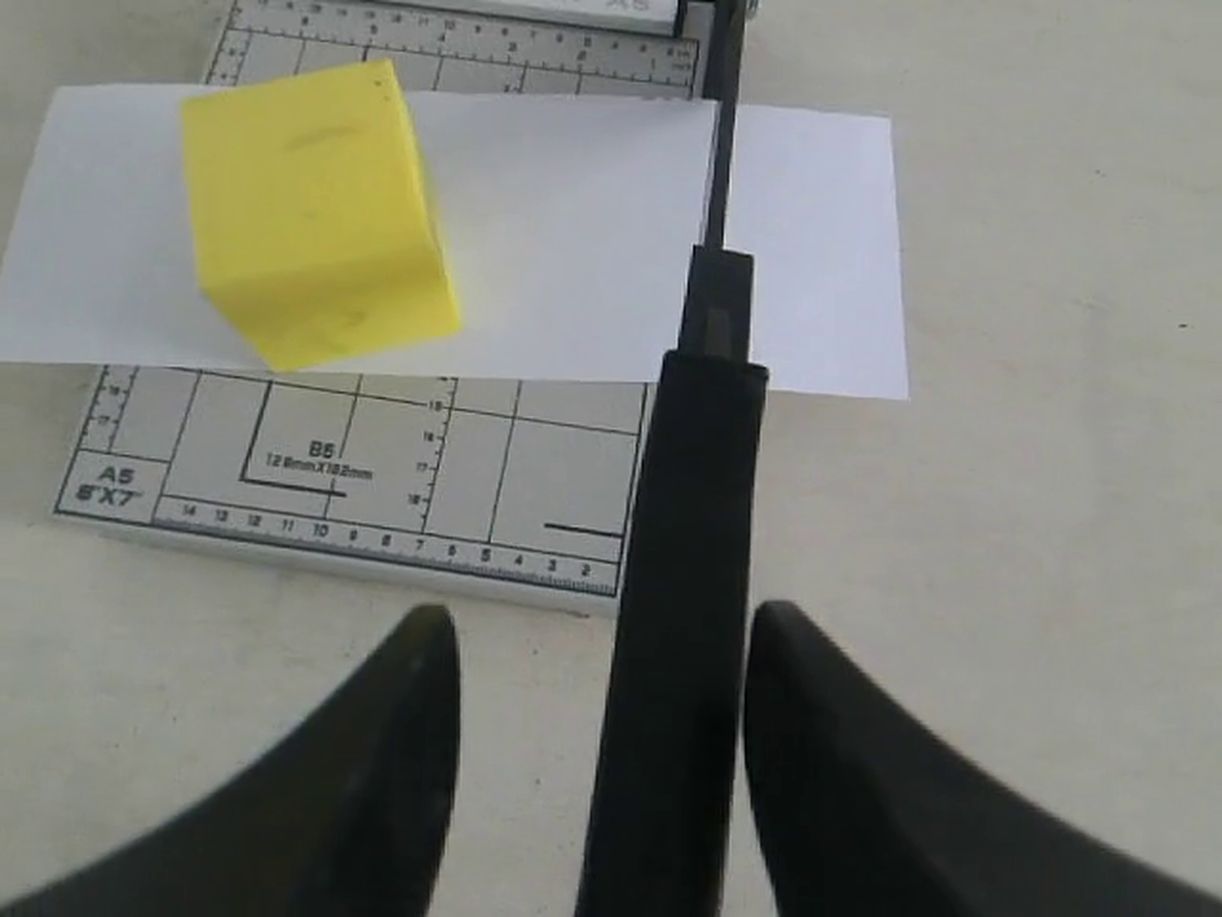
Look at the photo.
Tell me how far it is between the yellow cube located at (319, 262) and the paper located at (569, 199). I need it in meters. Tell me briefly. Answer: Somewhere around 0.103 metres.
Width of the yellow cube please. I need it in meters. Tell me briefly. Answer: 0.062 metres, roughly.
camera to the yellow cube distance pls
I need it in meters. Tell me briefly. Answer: 0.249 metres or so.
